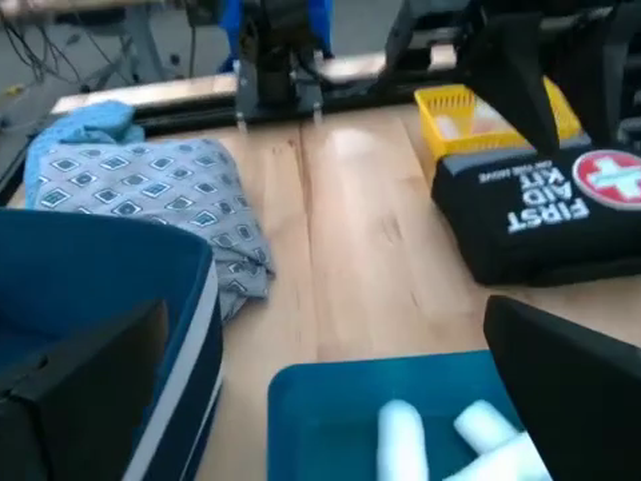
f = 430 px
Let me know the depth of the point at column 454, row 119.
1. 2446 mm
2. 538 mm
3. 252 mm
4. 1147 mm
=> 2
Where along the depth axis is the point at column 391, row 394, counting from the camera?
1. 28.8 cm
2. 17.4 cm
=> 1
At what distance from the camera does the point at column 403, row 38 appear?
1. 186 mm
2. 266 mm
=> 2
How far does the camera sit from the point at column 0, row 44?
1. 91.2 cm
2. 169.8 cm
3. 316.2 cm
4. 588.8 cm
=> 3
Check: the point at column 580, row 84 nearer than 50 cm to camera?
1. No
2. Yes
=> 2
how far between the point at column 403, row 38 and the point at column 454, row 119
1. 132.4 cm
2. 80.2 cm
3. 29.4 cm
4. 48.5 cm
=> 3
